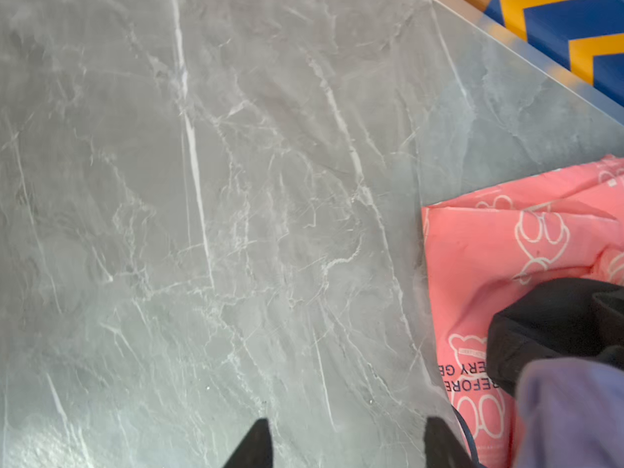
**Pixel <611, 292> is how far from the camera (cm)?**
That's 21.0 cm.

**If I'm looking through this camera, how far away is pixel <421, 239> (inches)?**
The camera is 10.5 in from pixel <421, 239>.

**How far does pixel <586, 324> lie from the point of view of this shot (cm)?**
It's about 19.9 cm away.

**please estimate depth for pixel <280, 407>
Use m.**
Its depth is about 0.236 m.

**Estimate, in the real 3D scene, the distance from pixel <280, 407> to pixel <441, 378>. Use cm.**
~12.0 cm

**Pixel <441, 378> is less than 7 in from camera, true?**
no

